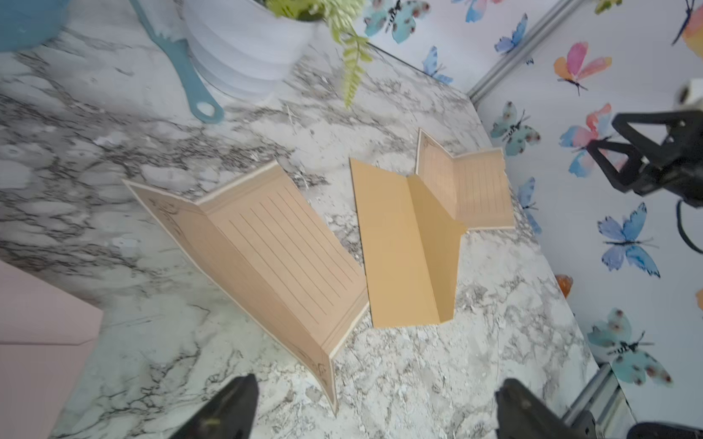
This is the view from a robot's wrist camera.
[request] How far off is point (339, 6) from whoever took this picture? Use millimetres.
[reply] 252 millimetres.
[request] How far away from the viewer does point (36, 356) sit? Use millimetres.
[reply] 182 millimetres.
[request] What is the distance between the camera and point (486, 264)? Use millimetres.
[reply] 487 millimetres.
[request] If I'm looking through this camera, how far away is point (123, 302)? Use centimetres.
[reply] 21.3 centimetres.
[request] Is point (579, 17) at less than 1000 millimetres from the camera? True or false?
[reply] True.
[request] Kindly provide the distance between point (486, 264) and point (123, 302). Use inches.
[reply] 19.2 inches.
